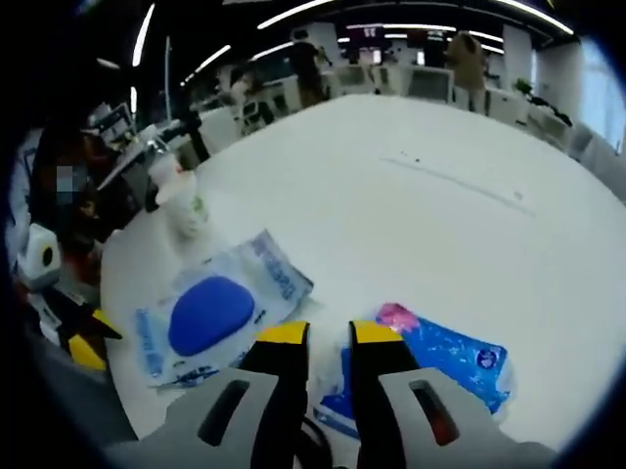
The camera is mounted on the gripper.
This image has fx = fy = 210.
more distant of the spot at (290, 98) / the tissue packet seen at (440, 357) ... the spot at (290, 98)
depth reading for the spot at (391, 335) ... 8.6 centimeters
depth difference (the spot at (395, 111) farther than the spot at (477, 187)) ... 30.3 centimeters
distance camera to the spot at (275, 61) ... 301.7 centimeters
